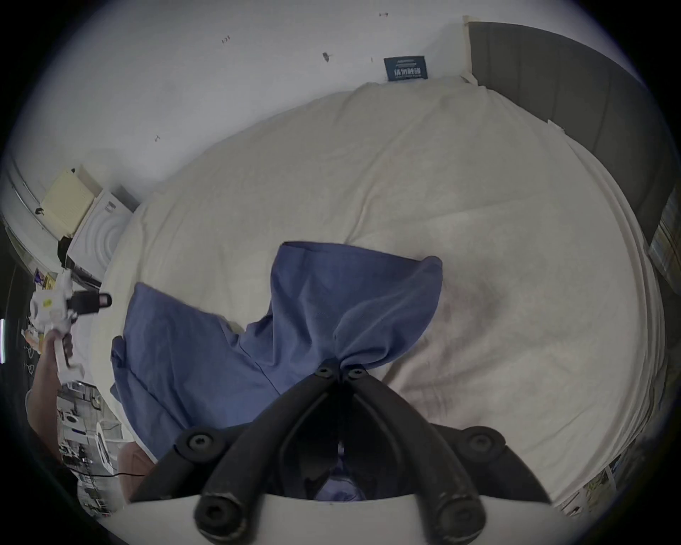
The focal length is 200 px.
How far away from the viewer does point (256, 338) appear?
0.616 ft

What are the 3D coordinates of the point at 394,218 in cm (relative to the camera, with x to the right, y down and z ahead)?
(5.9, -6.0, 21.1)

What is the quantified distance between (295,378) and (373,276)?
113mm

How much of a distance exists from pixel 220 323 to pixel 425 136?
41.4 cm

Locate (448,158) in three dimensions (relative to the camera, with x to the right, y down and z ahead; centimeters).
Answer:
(15.4, -16.3, 23.0)

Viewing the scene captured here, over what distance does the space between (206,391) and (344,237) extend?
0.245m

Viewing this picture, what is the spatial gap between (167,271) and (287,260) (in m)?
0.315

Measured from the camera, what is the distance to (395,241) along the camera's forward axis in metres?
0.198

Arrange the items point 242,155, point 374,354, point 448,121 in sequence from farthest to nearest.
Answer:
point 242,155 > point 448,121 > point 374,354

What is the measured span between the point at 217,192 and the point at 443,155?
45.9 centimetres

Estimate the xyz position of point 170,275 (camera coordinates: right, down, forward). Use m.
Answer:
(-0.332, 0.005, 0.303)

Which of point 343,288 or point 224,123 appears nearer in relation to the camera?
point 343,288

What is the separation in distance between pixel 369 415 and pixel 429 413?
102 millimetres

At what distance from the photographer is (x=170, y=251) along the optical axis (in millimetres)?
343

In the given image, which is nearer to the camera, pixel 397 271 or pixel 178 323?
pixel 397 271

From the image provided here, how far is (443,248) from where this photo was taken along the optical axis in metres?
0.180

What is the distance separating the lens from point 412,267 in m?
0.172

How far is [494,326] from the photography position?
135 mm

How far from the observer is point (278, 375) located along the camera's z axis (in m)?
0.165

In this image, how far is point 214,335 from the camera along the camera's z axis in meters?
0.212

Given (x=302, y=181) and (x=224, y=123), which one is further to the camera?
(x=224, y=123)

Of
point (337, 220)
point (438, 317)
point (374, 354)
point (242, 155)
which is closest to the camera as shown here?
point (374, 354)

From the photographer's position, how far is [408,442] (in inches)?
1.71
